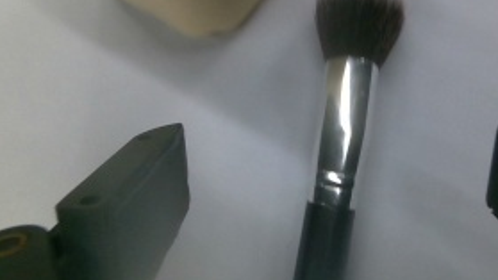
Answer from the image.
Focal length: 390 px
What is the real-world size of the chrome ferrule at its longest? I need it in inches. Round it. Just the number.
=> 2
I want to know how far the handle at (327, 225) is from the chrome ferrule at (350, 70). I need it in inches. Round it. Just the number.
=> 2
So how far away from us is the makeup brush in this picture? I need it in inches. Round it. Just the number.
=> 5
